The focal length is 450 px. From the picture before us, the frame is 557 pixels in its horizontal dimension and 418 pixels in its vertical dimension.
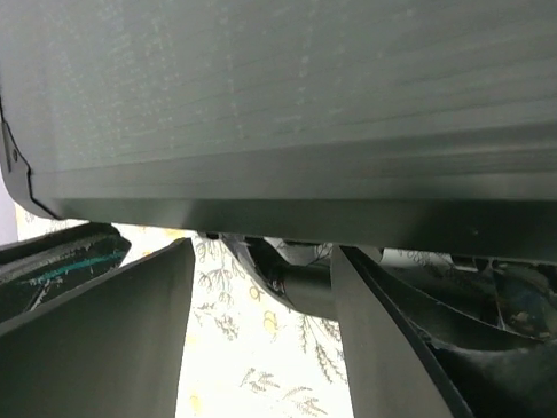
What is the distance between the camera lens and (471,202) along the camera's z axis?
0.07 m

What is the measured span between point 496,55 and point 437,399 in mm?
47

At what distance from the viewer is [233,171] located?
0.10 m

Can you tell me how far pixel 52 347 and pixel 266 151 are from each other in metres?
0.05

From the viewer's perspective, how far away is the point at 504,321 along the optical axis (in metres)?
0.14

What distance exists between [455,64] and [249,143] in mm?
45

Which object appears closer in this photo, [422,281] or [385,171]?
[385,171]

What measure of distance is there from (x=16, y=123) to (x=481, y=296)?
201mm

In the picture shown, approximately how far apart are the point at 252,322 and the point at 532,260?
0.21 meters

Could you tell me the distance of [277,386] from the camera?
0.840 feet

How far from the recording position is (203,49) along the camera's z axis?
0.10 metres

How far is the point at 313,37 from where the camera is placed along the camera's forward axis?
0.08 meters

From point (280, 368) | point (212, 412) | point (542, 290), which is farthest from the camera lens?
point (212, 412)

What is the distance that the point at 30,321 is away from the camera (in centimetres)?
6.7

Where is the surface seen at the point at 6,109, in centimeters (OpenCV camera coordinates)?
(-12.6, -4.6, 20.2)

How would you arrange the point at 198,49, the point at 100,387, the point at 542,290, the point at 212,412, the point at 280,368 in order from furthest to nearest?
the point at 212,412 > the point at 280,368 > the point at 542,290 > the point at 198,49 > the point at 100,387

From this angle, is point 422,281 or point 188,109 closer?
point 188,109

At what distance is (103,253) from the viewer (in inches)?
7.97

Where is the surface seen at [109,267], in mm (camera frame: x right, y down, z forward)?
(-78, 27, 205)

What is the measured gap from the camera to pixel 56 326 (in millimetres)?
74

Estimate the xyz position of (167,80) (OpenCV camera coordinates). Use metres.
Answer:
(-0.028, -0.032, 0.111)

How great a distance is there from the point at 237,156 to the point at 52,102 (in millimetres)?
105
